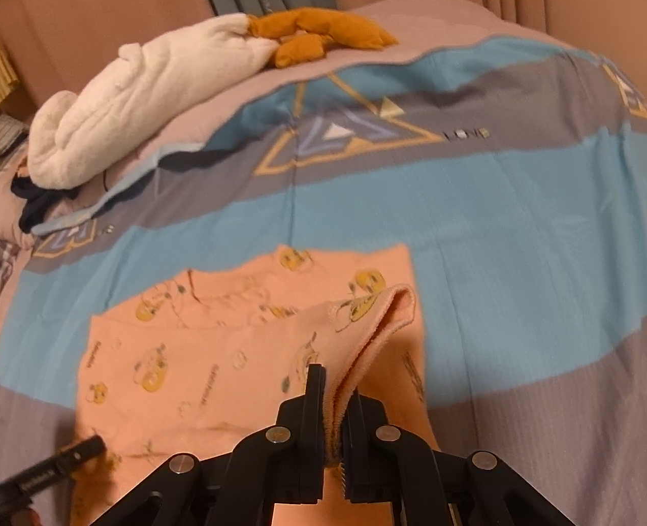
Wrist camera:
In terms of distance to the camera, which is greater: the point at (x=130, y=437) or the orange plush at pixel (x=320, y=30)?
The farther one is the orange plush at pixel (x=320, y=30).
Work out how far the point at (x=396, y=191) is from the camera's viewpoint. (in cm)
Somewhere near 30.4cm.
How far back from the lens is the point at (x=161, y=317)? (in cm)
That's 28.2cm.
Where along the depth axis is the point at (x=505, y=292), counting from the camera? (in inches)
The depth is 8.1in.
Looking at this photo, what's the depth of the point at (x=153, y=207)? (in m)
Somewhere near 0.403m.
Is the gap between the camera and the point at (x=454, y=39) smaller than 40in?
yes
